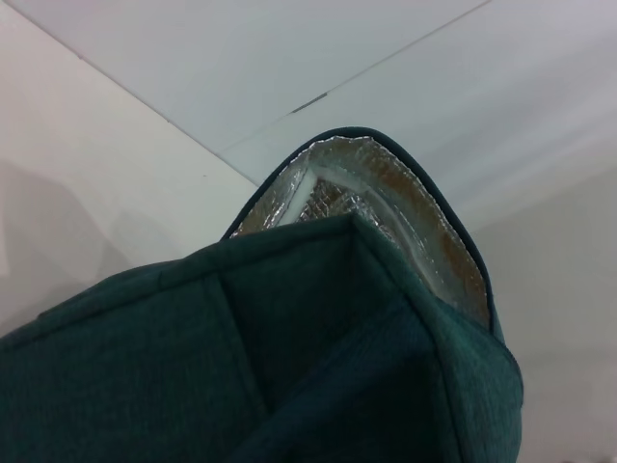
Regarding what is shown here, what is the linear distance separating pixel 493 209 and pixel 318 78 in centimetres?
96.4

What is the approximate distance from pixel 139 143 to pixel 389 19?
0.26m

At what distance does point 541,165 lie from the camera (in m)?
1.24

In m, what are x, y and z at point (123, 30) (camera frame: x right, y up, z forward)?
(-0.133, 0.152, 0.443)

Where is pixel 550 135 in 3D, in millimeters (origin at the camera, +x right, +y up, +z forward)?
(448, 179, 1070)

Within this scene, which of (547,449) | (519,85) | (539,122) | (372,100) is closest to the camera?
(372,100)

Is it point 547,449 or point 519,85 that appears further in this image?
point 547,449

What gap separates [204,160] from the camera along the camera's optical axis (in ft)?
2.08

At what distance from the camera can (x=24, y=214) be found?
1.047 ft

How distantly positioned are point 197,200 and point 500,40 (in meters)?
0.40

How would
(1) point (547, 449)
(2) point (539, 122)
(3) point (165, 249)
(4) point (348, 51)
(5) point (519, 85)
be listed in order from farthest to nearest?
(1) point (547, 449), (2) point (539, 122), (5) point (519, 85), (4) point (348, 51), (3) point (165, 249)

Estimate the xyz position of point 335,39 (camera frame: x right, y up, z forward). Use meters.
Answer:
(0.031, 0.183, 0.554)

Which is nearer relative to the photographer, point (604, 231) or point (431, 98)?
point (431, 98)

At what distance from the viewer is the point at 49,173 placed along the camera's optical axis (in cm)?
36.0

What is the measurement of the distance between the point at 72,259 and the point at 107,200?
8.0cm

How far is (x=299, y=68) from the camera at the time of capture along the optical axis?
1.886 feet

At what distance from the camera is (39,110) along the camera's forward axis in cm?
37.9

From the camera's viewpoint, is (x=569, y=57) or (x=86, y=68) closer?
(x=86, y=68)

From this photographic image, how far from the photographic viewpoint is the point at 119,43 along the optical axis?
45.4 centimetres

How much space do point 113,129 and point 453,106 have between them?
1.605 ft

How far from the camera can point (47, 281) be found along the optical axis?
0.31 metres

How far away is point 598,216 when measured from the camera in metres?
1.57

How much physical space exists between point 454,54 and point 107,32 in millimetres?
393
